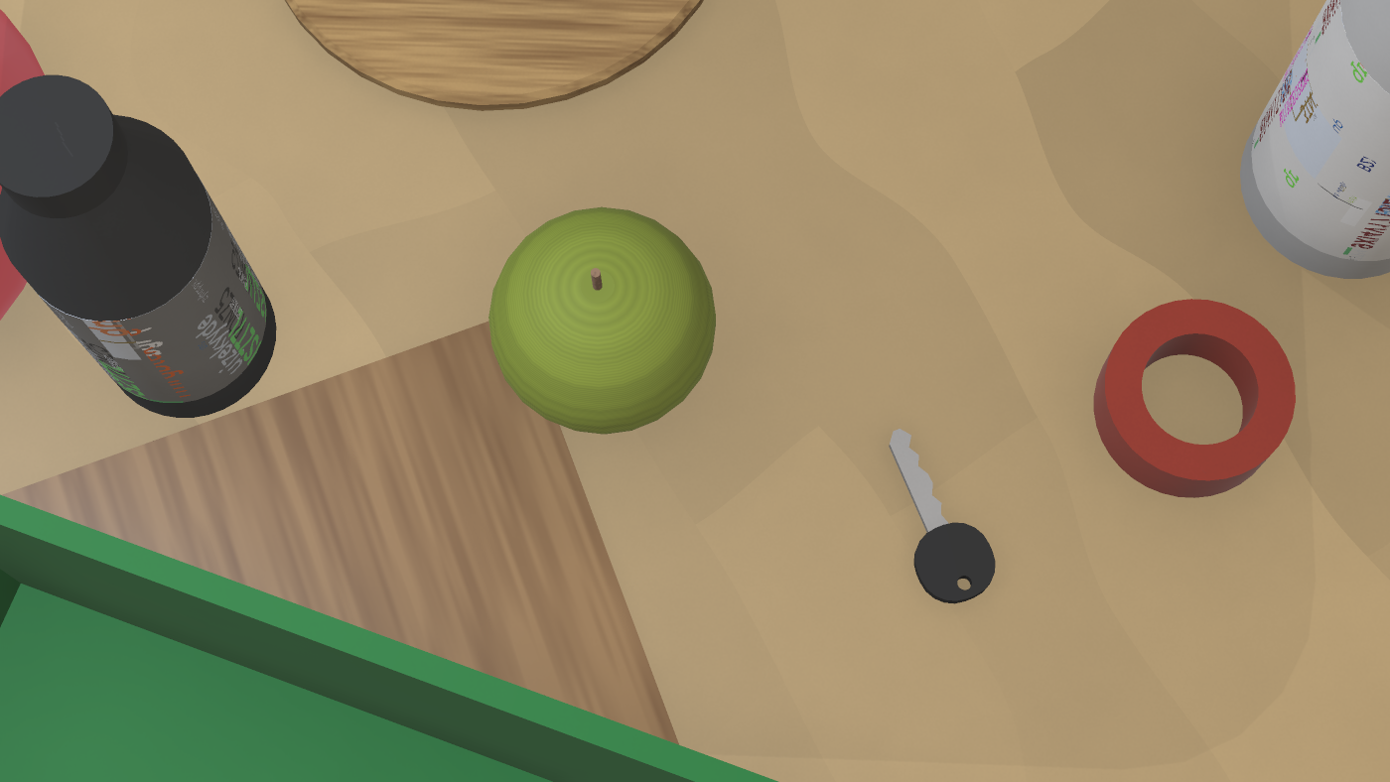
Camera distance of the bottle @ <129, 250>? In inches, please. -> around 20.7 inches
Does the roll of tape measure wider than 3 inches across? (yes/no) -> no
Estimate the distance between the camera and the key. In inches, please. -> around 24.2 inches
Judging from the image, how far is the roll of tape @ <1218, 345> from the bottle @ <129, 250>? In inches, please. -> around 11.7 inches
